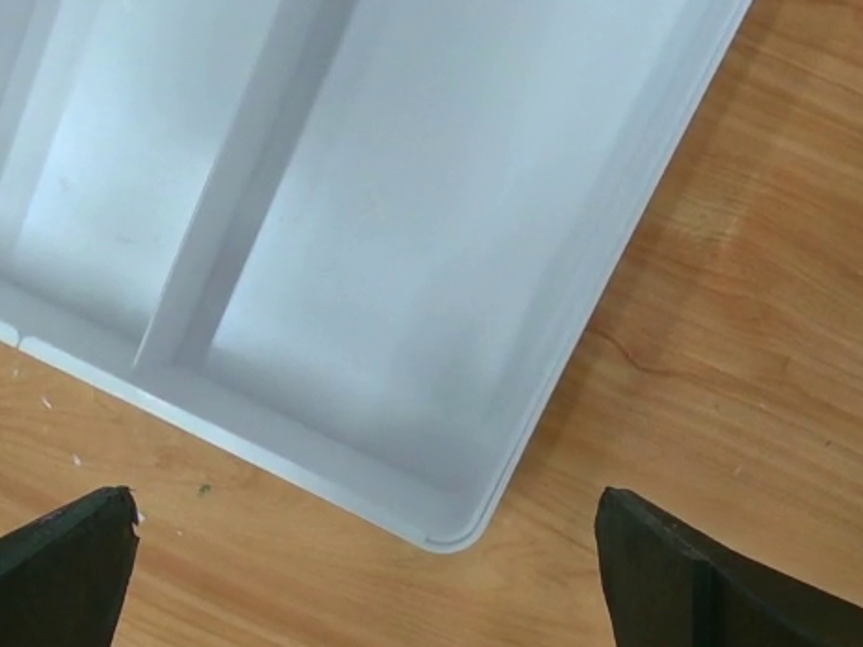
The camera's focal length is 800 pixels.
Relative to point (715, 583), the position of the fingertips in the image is higher.
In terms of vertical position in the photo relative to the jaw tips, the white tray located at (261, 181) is further up.
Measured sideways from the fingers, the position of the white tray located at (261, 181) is 3.5 centimetres left.
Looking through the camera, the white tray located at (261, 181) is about 24.0 centimetres away.
